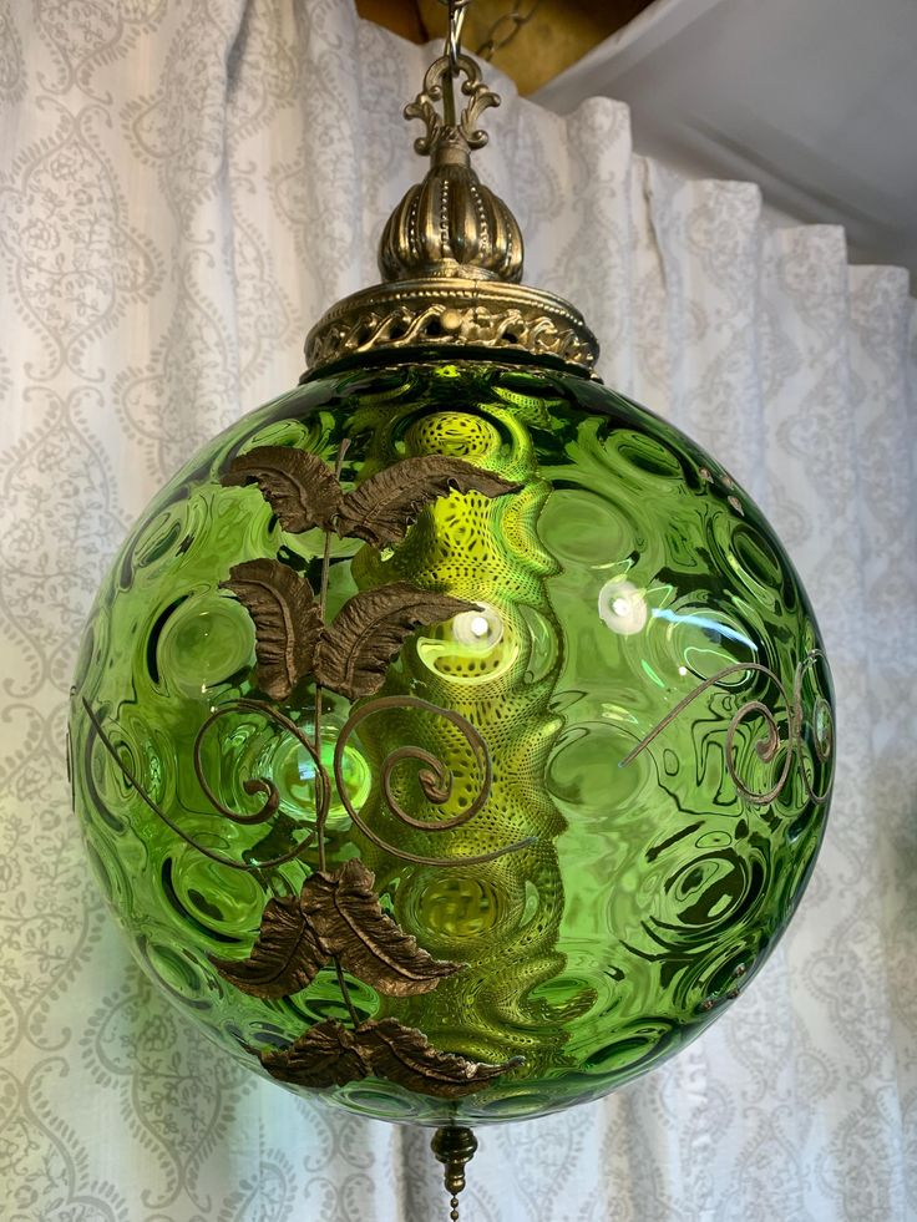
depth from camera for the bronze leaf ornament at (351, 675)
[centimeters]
67.4 centimeters
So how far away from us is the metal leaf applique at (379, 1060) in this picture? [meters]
0.701 meters
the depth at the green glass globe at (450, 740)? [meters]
0.668 meters
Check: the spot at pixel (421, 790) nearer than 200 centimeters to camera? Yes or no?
Yes
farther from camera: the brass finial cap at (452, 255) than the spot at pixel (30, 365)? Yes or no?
No
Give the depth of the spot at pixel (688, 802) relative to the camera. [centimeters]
70.2 centimeters
